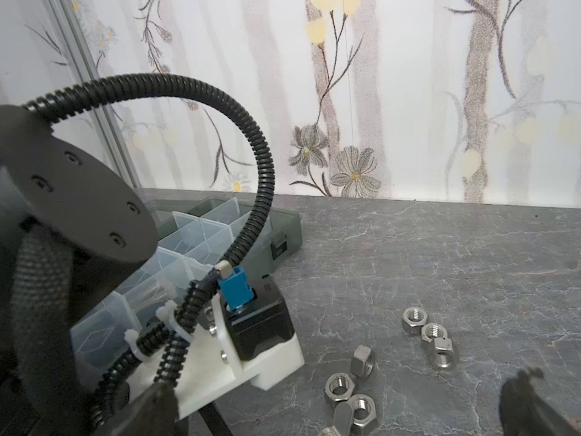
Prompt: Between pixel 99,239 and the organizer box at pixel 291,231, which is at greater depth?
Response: the organizer box at pixel 291,231

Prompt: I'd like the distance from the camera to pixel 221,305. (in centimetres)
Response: 18 cm

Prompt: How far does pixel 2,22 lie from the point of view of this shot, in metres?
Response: 0.66 m

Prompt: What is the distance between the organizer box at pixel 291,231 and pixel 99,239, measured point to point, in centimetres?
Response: 36 cm

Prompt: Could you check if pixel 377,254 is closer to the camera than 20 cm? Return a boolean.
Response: false

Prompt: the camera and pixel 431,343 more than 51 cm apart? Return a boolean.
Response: false

